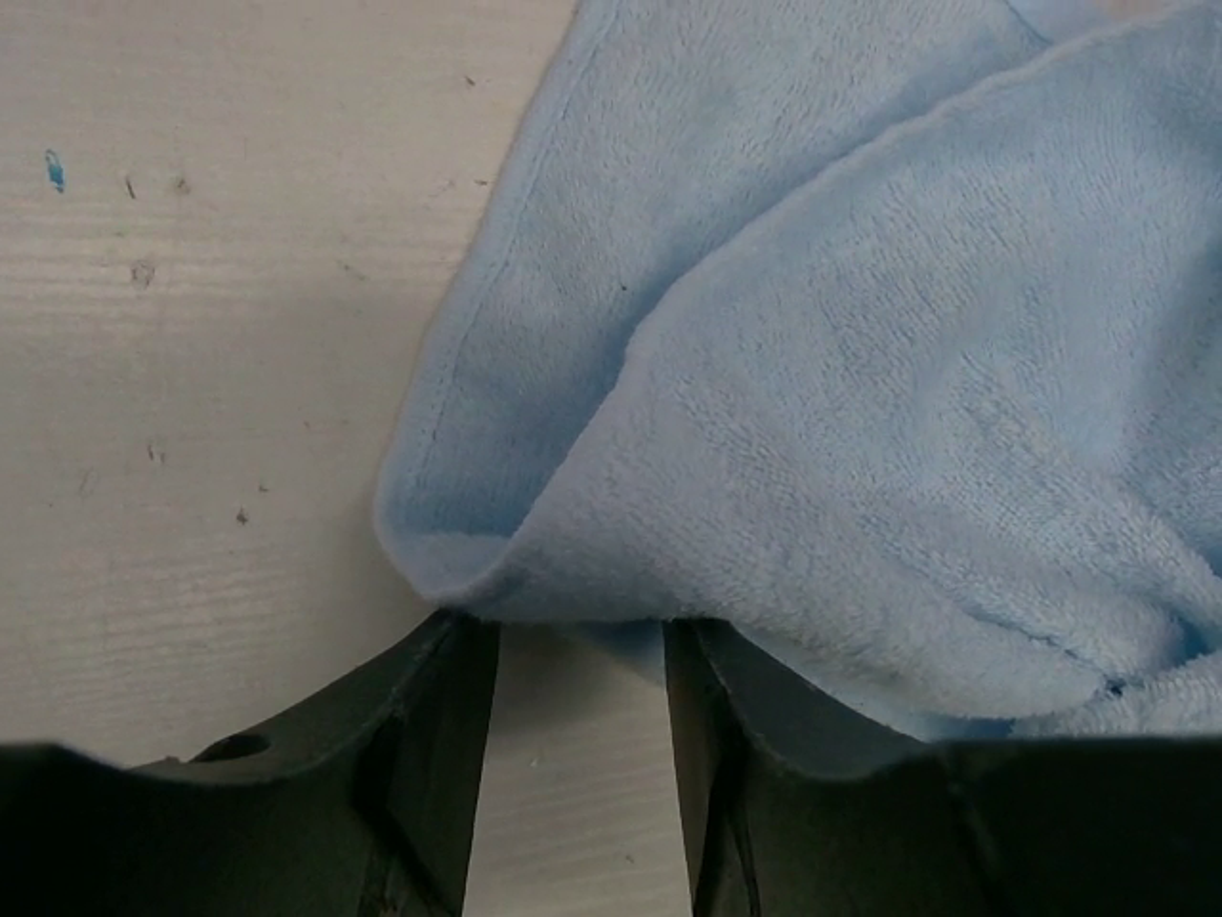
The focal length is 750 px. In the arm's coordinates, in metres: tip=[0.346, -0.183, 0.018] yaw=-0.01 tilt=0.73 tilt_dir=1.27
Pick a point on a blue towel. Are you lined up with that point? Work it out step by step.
Blue towel: at (812, 371)
Spot straight below the gripper: (582, 587)
Offset right in the picture: about 0.048 m
Offset up in the picture: about 0.042 m
Picture right, in the arm's axes = (cos(yaw), sin(yaw)) = (cos(-0.01), sin(-0.01)) = (1.000, -0.010)
Picture up, in the arm's axes = (-sin(yaw), cos(yaw)) = (0.010, 1.000)
Move = offset right * picture right + offset up * picture up = 0.048 * (1.000, -0.010) + 0.042 * (0.010, 1.000) = (0.048, 0.042) m
New position = tip + move = (0.346, -0.183) + (0.048, 0.042) = (0.394, -0.141) m
Distance to move = sqrt(0.048^2 + 0.042^2) = 0.064 m
Lined up (within 0.02 m)? 0.064 >= 0.02, so no
